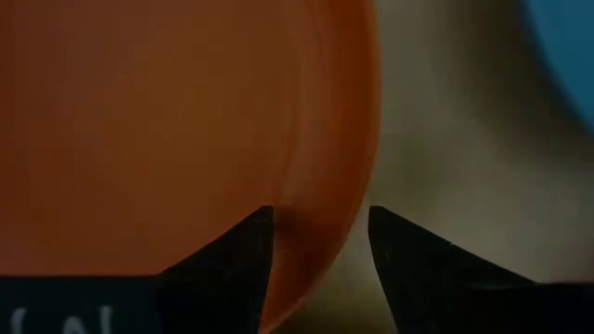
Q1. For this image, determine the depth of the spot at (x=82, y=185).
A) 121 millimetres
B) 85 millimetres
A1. A)

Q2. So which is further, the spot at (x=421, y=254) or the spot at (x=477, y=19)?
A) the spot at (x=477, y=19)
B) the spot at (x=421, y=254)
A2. A)

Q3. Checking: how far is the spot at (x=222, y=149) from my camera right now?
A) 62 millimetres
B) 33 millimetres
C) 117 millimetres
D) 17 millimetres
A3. C)

